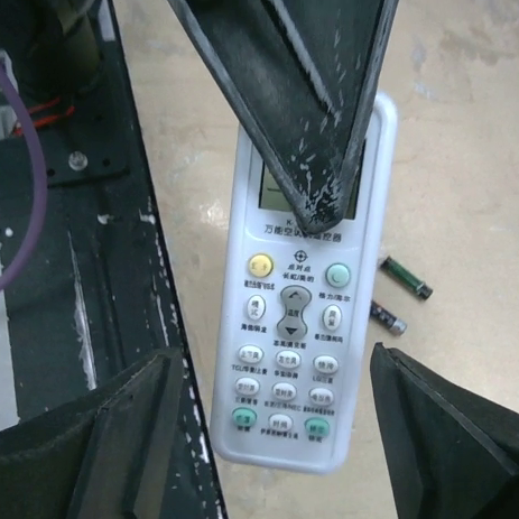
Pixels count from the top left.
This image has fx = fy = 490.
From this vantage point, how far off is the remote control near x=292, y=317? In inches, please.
6.1 inches
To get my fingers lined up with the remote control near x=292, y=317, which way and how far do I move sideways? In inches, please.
right: 0.2 inches
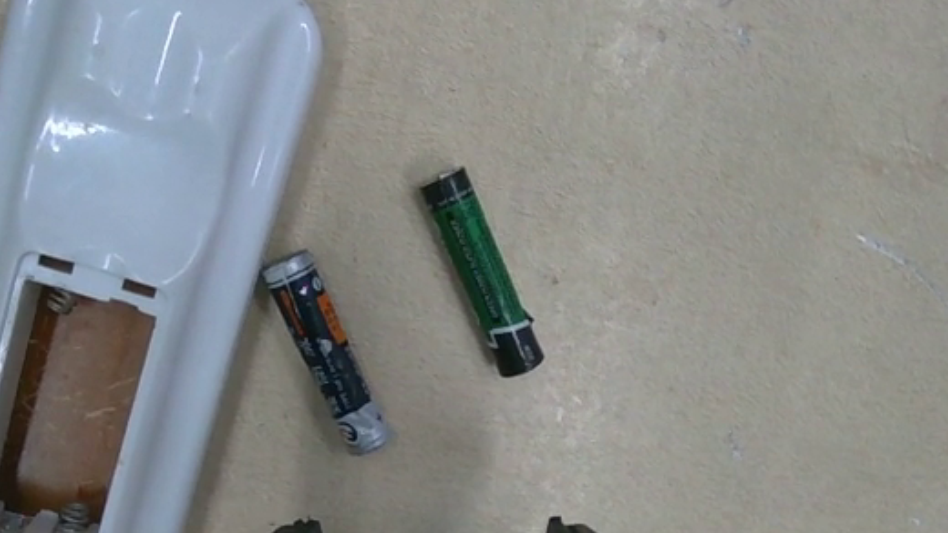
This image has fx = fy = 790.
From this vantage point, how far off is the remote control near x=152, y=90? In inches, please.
5.0 inches
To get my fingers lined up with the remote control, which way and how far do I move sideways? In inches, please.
left: 1.8 inches
